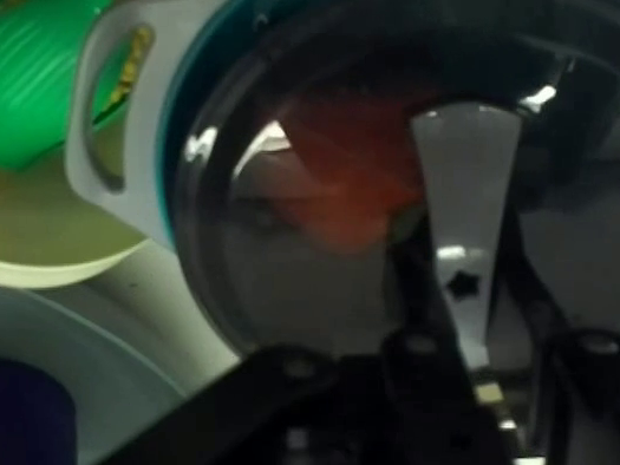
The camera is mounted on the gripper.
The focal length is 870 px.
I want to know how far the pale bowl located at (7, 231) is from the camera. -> 206 mm.
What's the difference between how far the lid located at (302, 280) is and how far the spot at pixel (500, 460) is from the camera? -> 78 mm.
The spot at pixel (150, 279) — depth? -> 291 mm.
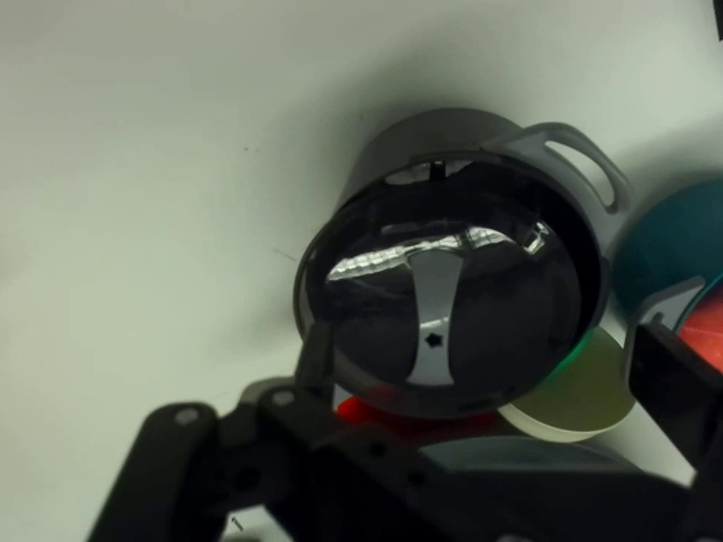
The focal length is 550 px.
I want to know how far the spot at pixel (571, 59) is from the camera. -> 259 mm.
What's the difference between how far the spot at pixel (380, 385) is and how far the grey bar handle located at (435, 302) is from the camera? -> 36 mm.
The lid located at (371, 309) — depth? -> 218 mm.
